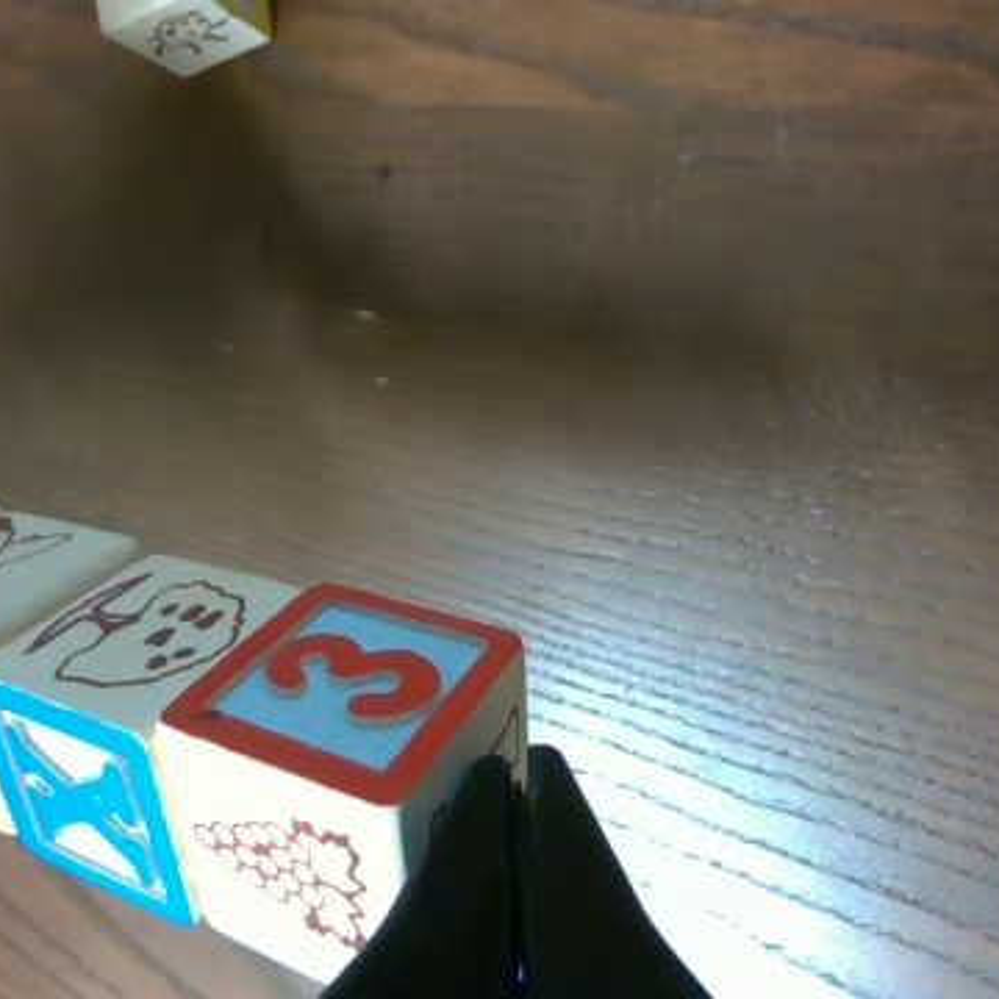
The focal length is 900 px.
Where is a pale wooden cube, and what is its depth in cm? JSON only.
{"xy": [323, 739], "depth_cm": 9.1}
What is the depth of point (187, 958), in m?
0.259
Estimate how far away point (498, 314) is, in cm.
21.1
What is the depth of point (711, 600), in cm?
19.3
